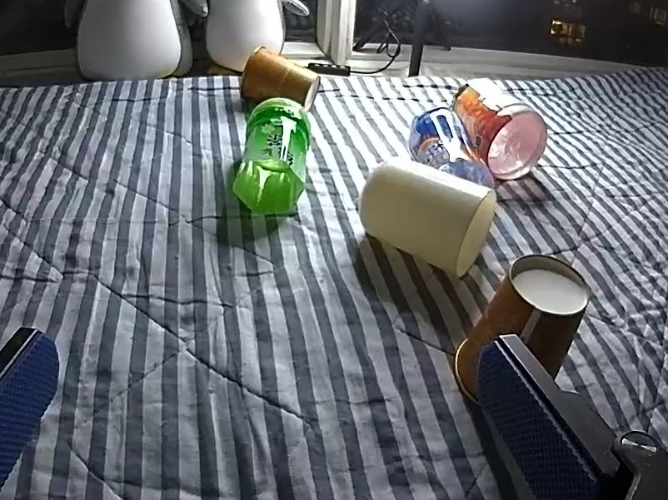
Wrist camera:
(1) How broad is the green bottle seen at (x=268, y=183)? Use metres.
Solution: Approximately 0.054 m.
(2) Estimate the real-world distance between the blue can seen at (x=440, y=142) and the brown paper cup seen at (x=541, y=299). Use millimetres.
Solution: They're about 236 mm apart.
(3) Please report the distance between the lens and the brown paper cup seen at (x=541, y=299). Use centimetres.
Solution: It's 24.9 cm away.
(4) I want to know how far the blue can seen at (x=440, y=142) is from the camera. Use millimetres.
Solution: 462 mm or so.
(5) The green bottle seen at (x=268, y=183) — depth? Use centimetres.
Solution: Its depth is about 43.8 cm.
